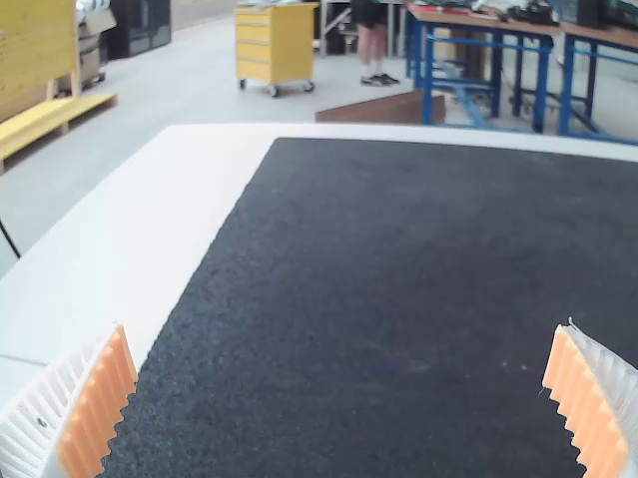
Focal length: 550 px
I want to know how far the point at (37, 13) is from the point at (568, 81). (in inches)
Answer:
164.3 inches
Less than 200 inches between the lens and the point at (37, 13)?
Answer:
yes
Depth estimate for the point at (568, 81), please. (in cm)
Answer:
263.9 centimeters
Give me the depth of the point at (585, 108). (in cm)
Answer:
378.3 centimeters
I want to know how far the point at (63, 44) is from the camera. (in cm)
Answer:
422.5 centimeters
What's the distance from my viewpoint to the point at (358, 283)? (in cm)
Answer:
52.1 centimeters
